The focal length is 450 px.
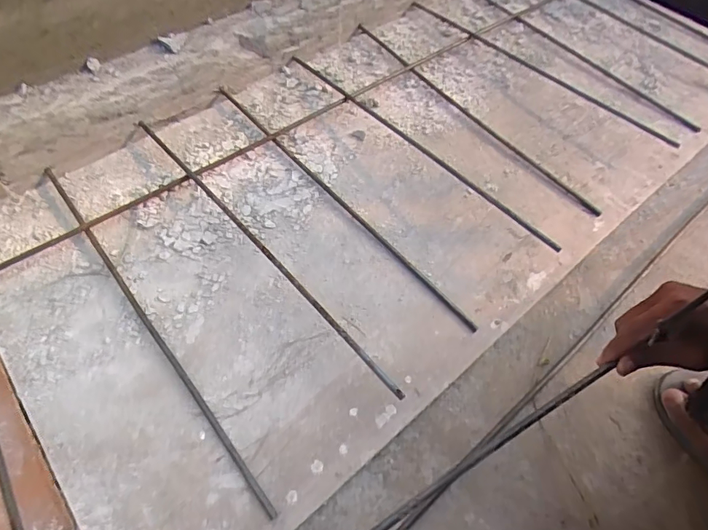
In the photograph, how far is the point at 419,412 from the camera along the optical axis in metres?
0.50

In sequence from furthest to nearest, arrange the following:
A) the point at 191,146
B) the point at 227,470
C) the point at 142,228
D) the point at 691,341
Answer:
the point at 191,146, the point at 142,228, the point at 227,470, the point at 691,341

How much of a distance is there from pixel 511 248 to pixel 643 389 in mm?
227

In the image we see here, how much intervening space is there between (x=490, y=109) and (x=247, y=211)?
1.565 ft

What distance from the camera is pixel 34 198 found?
619 millimetres

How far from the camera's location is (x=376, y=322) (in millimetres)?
547

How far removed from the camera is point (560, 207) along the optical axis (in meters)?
0.66

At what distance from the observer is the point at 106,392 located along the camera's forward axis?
49.1 centimetres

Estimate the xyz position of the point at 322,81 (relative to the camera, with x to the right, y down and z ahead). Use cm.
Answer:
(-5.4, -31.3, 76.7)

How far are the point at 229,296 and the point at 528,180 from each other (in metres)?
0.48

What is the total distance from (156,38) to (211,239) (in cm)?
31.8

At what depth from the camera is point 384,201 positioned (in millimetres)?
654

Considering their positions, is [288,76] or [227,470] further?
[288,76]

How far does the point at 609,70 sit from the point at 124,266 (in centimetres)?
94.7

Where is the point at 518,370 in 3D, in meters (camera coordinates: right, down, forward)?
(0.194, 0.123, 0.528)

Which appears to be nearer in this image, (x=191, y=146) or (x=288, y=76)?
(x=191, y=146)

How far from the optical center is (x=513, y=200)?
666 mm

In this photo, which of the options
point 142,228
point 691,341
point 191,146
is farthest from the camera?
point 191,146

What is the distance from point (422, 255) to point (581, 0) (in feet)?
2.96

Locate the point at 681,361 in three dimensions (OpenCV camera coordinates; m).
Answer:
(0.279, 0.082, 0.383)

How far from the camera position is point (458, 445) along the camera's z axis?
19.08 inches

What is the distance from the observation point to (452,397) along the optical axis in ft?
1.68

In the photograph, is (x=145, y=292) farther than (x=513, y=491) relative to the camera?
Yes
